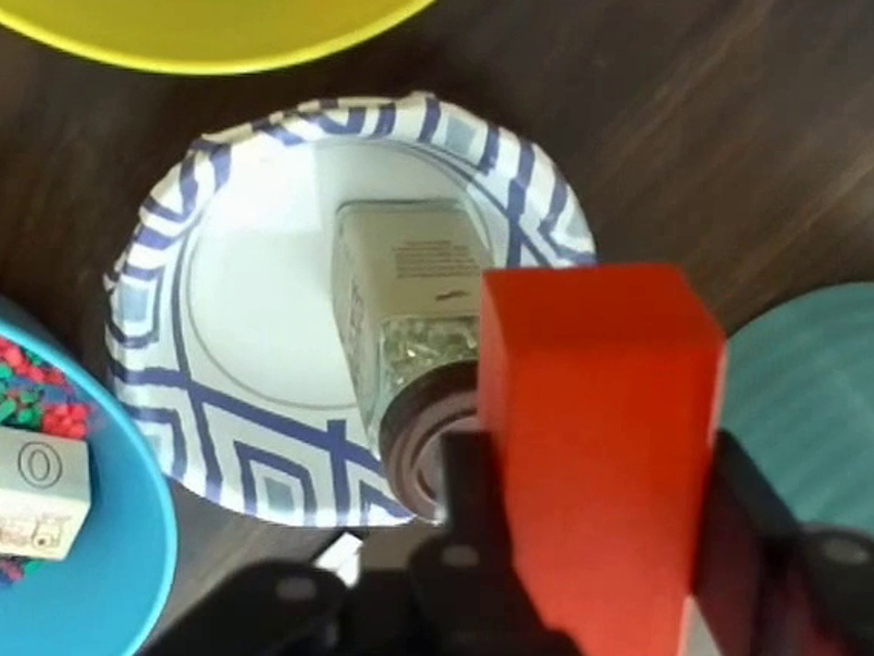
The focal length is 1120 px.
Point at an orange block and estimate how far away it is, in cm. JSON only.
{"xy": [603, 337], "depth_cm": 15.1}
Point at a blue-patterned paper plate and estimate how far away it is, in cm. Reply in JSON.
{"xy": [229, 368], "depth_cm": 37.8}
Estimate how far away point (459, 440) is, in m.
0.162
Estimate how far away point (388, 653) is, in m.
0.119
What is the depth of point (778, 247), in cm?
39.6
